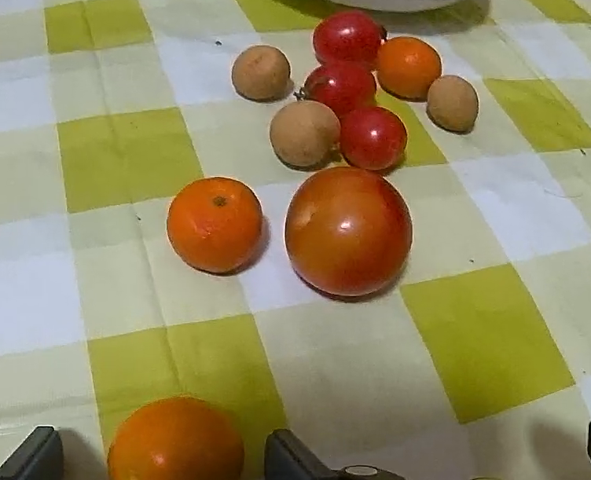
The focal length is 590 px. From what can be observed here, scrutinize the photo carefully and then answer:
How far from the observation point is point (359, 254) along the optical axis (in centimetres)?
18.8

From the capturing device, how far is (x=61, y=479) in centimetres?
14.2

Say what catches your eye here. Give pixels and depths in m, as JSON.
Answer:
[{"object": "orange mandarin", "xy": [176, 459], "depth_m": 0.133}]

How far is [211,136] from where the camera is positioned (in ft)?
0.82

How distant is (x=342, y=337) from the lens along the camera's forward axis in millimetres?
198

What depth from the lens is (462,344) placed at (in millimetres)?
205

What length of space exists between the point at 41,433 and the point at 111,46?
0.708 feet

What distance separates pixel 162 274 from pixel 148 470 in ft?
0.27

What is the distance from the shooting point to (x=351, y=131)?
0.24 meters

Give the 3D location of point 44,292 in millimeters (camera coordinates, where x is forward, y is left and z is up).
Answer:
(187, 85, -17)

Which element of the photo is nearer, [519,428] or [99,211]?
[519,428]

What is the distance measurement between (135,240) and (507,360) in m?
0.14

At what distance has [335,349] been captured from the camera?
0.638ft

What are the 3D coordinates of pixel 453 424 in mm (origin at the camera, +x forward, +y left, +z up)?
(184, -54, -59)

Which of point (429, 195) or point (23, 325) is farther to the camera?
point (429, 195)

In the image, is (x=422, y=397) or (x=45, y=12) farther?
(x=45, y=12)

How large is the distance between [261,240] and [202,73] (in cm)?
10.7

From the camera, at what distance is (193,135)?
0.25m
